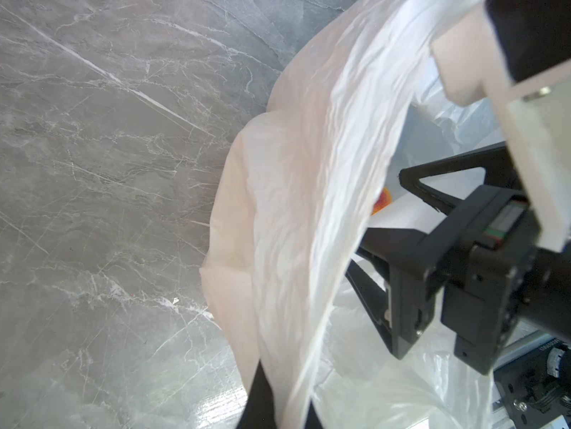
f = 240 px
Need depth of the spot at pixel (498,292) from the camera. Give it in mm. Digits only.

93

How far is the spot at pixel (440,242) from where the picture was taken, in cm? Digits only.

10.5

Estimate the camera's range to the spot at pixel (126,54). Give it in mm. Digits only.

335

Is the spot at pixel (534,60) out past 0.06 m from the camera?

yes

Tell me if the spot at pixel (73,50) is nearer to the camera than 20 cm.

no

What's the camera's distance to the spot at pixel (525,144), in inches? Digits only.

3.4

